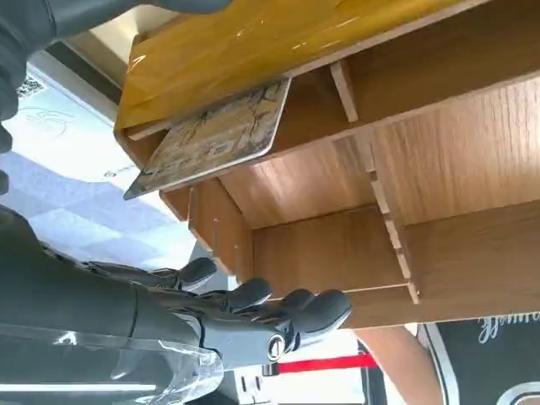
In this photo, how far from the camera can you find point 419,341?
30.79 inches

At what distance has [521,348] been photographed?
27.83 inches

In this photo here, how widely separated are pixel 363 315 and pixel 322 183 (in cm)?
8.5

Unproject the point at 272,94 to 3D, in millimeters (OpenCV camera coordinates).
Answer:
(1, -37, 126)

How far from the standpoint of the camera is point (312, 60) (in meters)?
0.126

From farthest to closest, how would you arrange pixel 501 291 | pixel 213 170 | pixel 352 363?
pixel 352 363
pixel 501 291
pixel 213 170

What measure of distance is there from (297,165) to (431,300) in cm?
11.0

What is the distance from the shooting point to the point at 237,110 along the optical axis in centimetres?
13.1

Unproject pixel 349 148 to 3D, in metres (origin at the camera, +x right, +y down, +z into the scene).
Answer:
(0.044, -0.030, 0.204)

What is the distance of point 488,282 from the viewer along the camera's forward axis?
0.671ft

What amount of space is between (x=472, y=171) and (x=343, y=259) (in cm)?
8.6

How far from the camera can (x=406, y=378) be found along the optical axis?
28.77 inches

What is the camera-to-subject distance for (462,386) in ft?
2.348

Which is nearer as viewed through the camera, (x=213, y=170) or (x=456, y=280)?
(x=213, y=170)

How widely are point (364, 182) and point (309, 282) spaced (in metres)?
0.068

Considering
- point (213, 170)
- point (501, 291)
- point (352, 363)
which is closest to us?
point (213, 170)

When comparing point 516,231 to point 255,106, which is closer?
point 255,106

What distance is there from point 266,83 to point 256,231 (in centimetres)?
14.0

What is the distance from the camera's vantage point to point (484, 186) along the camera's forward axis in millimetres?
210

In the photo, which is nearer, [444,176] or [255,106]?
[255,106]

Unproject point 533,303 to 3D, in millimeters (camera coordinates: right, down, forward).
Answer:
(136, 52, 192)

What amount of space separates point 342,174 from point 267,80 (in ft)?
0.323

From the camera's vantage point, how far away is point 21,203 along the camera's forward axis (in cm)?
184.9
